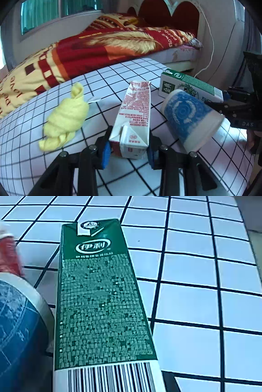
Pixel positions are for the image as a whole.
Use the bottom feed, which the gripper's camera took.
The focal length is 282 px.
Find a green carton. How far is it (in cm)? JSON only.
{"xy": [101, 311], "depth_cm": 11.9}
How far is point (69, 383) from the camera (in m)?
0.10
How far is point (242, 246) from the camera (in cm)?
23.7
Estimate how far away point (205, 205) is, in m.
0.29
